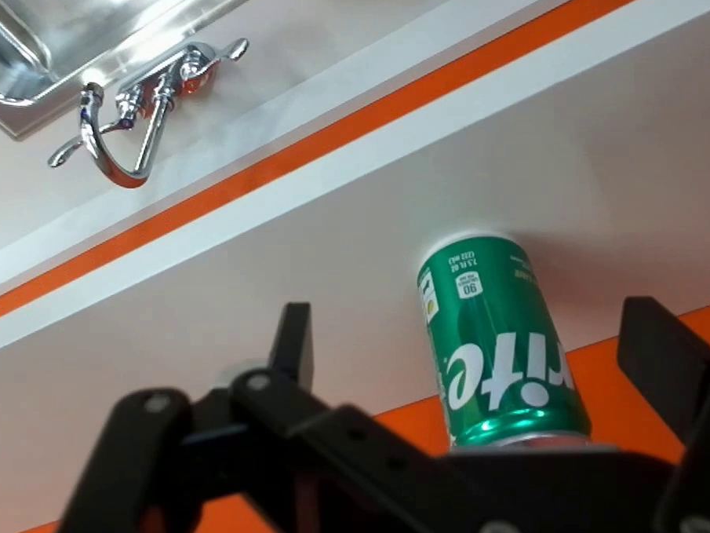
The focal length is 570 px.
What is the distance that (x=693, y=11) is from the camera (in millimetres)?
202

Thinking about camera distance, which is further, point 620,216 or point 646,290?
point 646,290

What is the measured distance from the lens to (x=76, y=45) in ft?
2.575

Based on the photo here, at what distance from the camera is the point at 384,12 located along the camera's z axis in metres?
0.702

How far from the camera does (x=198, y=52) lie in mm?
710

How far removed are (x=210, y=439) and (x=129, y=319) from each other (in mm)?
211

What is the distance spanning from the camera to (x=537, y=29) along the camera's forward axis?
1.997ft

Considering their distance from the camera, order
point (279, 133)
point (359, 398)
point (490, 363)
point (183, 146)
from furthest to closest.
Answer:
1. point (183, 146)
2. point (279, 133)
3. point (359, 398)
4. point (490, 363)

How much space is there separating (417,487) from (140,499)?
0.041 metres

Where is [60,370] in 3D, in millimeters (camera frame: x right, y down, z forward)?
(-168, 60, 329)

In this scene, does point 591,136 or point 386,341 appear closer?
point 591,136

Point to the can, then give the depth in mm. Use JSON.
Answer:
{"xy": [499, 335], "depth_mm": 232}

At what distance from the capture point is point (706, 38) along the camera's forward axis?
20.7 centimetres

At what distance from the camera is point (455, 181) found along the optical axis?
0.814 ft

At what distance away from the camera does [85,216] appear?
33.51 inches

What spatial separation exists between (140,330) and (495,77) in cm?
21.9

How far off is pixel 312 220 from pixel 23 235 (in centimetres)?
83.8

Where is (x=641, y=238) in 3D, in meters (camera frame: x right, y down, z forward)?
(0.144, -0.014, 0.286)
